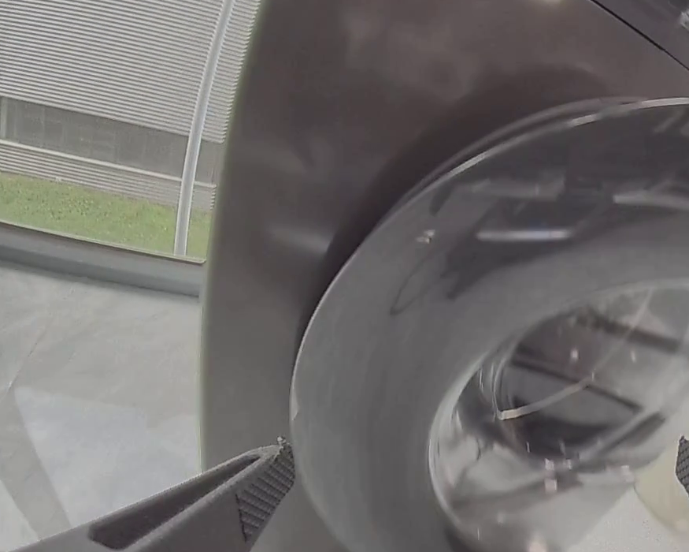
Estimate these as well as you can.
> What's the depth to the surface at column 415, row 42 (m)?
About 0.172 m.
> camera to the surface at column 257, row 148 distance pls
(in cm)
The surface at column 257, row 148 sits about 19.8 cm away.
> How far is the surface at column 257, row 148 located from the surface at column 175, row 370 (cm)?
It's about 73.4 cm.
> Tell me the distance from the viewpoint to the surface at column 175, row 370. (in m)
Around 0.824 m.
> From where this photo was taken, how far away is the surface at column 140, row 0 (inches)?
It's roughly 29.3 in from the lens.
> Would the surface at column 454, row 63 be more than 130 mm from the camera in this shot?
yep
